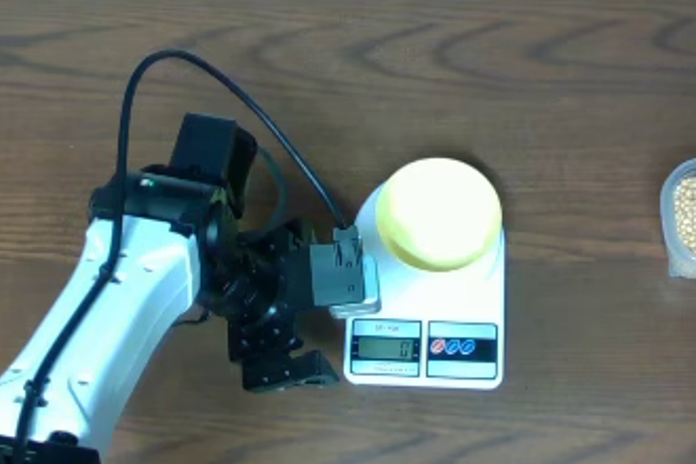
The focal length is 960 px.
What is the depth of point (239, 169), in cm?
70.2
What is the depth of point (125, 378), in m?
0.529
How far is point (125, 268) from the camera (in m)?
0.550
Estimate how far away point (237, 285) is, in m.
0.706
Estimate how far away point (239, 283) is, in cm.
70.7
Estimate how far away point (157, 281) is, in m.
0.554
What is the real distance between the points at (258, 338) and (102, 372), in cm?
26.2
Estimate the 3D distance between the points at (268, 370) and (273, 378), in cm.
0.9
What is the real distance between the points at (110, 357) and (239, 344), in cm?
25.9
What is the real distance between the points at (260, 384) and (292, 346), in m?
0.049
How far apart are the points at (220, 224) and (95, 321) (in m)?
0.131
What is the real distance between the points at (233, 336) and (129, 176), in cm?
18.7
